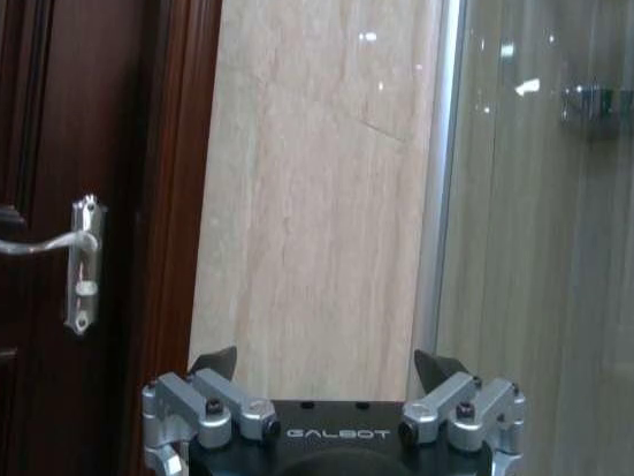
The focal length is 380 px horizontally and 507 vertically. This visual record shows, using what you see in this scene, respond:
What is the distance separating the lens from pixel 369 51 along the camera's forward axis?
2.364ft

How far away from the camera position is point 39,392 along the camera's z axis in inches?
19.82

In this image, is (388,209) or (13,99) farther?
(388,209)

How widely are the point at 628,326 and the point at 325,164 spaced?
504 millimetres

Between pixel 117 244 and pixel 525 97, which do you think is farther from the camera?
pixel 525 97

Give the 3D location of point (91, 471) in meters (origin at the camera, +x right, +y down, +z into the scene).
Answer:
(-0.329, 0.255, 0.539)

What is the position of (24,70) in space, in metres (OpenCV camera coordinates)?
(-0.384, -0.164, 0.480)

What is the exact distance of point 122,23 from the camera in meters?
0.542

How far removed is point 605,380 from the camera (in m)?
0.591

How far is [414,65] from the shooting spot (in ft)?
2.636

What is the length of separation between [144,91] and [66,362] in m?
0.309

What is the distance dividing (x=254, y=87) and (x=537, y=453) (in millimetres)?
657

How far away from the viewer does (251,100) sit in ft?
1.884

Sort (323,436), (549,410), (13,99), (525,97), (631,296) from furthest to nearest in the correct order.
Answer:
(525,97)
(549,410)
(631,296)
(13,99)
(323,436)

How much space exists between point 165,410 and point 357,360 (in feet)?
2.016

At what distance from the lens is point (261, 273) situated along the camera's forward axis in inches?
23.42

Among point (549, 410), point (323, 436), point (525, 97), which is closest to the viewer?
point (323, 436)

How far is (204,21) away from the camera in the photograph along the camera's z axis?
0.506m

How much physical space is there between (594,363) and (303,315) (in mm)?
467

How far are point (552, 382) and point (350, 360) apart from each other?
0.344 meters

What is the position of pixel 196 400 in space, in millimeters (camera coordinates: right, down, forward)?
(-44, 44, 135)

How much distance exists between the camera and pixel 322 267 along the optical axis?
2.197 ft

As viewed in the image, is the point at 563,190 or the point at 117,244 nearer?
the point at 117,244
